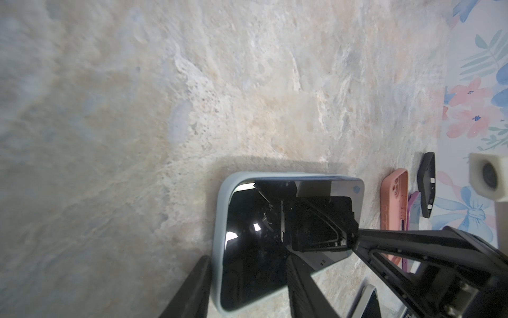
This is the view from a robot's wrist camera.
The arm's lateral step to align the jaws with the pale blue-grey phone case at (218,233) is fifteen millimetres left.
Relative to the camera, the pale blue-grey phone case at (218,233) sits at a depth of ninety-three millimetres.
